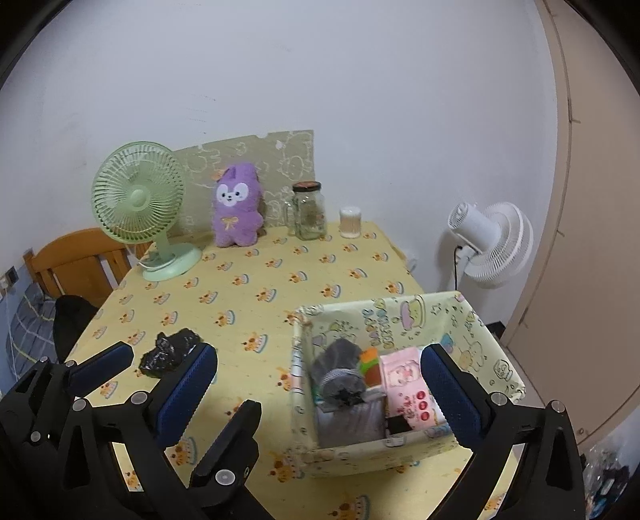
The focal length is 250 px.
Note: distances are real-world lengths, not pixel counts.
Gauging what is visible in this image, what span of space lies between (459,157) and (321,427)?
82.8 centimetres

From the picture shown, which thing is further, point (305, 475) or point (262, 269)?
point (262, 269)

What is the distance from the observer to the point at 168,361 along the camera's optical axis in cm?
28.1

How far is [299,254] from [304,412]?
0.433 m

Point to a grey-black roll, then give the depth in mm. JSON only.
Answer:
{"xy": [340, 372], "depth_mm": 195}

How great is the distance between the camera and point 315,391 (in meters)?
0.216

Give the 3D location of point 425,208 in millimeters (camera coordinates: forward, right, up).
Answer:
(735, 354, 220)

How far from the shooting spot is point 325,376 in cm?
19.9

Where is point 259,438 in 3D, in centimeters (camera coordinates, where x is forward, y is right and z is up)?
(22.0, -6.3, -17.7)

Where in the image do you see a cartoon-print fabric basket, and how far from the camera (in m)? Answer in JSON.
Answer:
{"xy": [400, 316], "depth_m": 0.262}

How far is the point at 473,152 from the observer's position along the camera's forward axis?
0.632m

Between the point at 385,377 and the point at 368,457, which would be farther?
the point at 385,377

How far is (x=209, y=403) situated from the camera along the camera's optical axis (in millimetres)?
255

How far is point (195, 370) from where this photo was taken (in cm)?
8.7

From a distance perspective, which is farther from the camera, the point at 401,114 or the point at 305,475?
the point at 401,114

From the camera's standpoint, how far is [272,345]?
0.338 m

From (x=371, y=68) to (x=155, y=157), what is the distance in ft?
1.936

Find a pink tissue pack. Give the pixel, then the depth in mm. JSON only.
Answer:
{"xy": [404, 384], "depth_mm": 209}

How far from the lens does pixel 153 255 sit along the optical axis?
54.2 centimetres

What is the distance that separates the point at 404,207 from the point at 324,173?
0.275 meters

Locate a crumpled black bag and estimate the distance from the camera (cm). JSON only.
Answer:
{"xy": [168, 352], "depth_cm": 28.4}
